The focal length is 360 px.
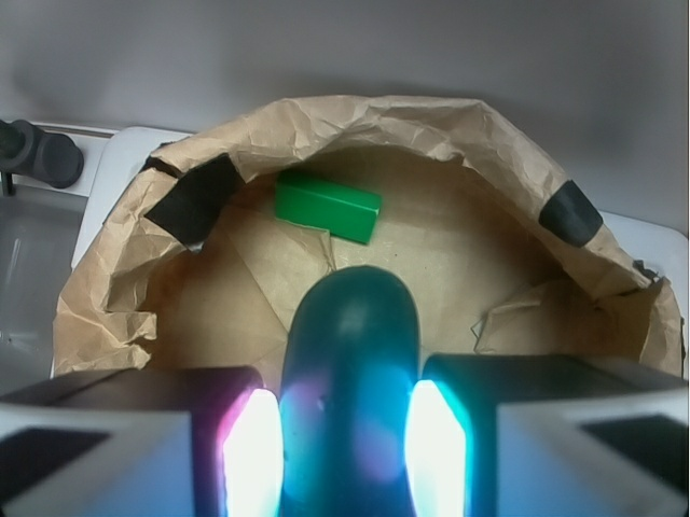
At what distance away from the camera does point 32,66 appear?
0.193m

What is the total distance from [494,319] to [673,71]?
0.151 m

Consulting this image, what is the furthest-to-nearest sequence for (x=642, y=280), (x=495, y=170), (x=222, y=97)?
(x=222, y=97), (x=495, y=170), (x=642, y=280)

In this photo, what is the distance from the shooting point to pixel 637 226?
0.215 m

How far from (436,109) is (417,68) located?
0.072 feet

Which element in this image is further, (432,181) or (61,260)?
(61,260)

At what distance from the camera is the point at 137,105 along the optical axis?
21.8 cm

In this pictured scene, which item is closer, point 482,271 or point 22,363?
point 482,271

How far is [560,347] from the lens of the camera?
8.25 inches

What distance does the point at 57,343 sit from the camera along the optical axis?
13.1 cm

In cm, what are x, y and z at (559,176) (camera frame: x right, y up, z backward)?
(8.3, 3.2, -12.3)

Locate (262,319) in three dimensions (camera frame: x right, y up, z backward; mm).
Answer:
(-41, -35, -224)

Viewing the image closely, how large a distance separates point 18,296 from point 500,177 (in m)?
0.369

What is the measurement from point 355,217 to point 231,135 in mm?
91

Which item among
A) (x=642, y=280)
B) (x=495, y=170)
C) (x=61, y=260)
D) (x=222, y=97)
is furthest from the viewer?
(x=61, y=260)

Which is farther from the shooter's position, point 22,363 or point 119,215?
point 22,363

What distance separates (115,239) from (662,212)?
0.964 ft

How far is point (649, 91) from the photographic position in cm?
12.2

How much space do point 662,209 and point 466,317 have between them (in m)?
0.135

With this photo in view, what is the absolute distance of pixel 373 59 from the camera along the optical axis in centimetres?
14.5

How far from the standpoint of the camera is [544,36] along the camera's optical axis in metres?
0.115

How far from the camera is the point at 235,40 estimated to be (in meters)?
0.151

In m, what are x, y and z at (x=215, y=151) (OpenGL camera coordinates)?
(-0.043, 0.043, -0.135)
